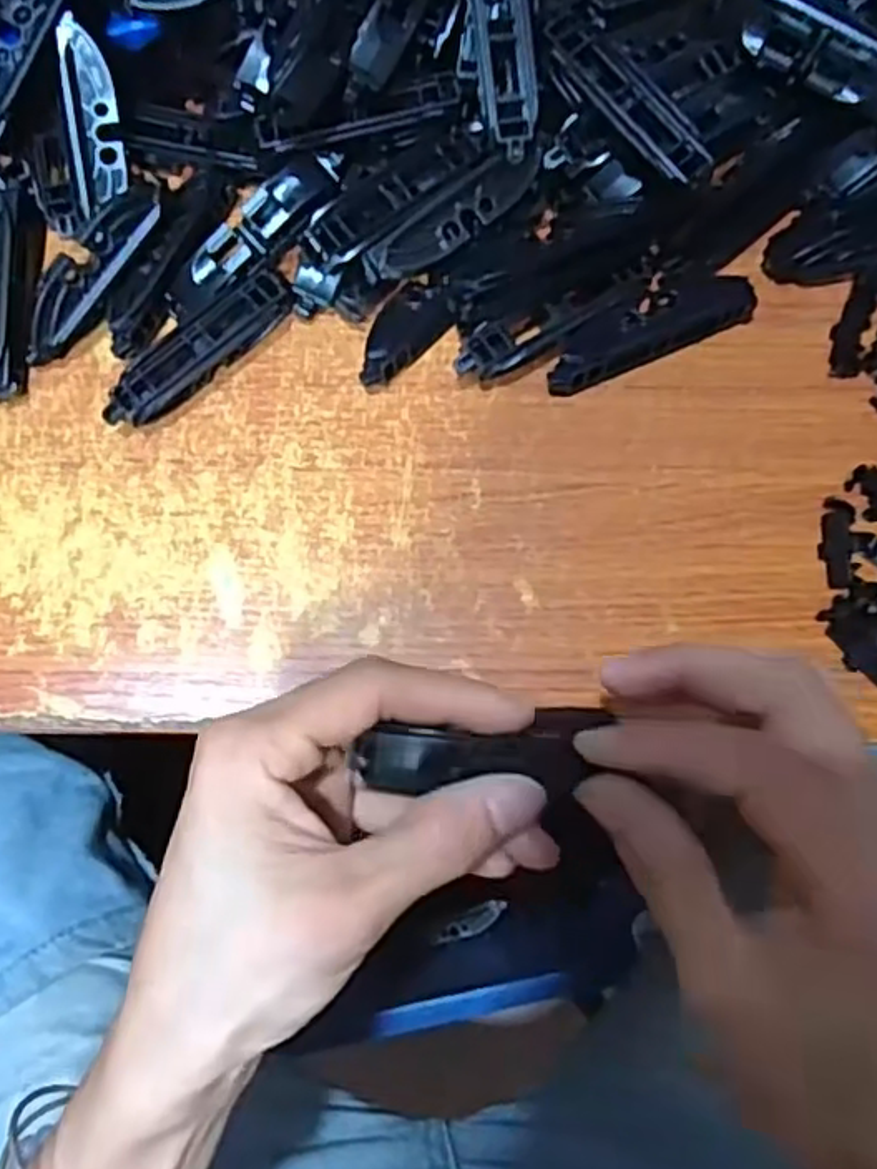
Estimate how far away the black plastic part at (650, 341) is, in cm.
34.0
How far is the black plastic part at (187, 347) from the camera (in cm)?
34.1
